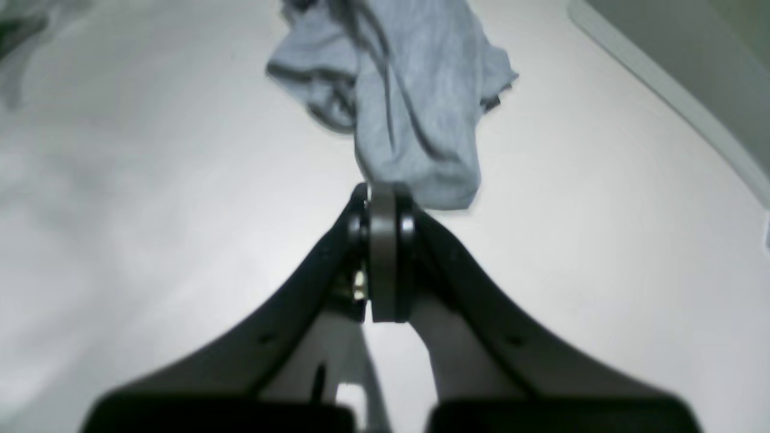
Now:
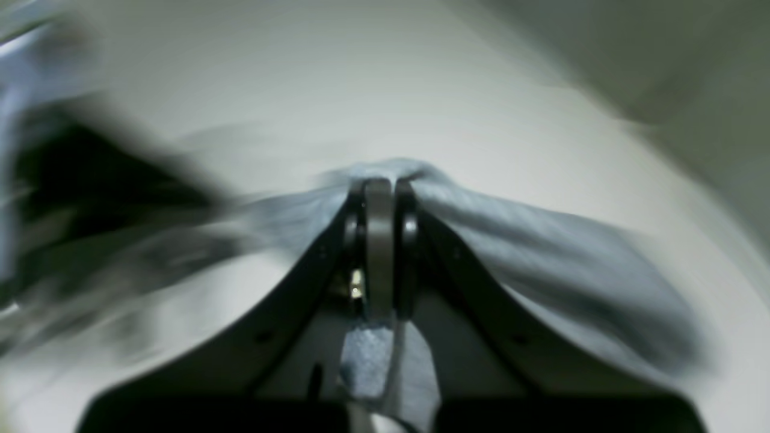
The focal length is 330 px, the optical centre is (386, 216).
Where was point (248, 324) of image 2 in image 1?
on the gripper
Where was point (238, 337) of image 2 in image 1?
on the gripper
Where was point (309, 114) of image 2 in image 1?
out of view
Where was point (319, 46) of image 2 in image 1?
out of view
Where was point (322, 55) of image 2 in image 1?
out of view
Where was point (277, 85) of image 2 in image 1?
out of view
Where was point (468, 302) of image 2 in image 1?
on the gripper
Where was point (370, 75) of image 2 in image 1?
out of view
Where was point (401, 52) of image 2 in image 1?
out of view
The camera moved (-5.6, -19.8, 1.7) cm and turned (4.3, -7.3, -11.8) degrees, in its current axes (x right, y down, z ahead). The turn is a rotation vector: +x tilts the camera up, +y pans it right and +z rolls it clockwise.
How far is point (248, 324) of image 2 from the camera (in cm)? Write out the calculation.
Same point in image 1: it moves with the camera, so can't triangulate
Depth ≈ 6.1 cm
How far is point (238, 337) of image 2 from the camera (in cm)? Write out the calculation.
Same point in image 1: it moves with the camera, so can't triangulate
Depth ≈ 5.7 cm
